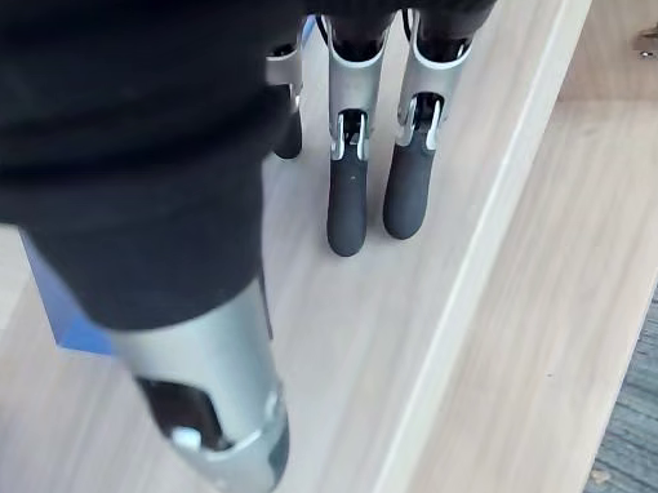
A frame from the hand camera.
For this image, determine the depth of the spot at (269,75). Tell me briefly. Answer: Approximately 4.9 inches.
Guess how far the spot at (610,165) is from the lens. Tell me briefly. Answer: I'd estimate 16.6 inches.
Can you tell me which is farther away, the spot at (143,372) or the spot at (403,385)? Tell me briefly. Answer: The more distant is the spot at (403,385).
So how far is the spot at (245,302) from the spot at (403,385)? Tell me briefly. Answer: About 2.4 inches, straight-line.
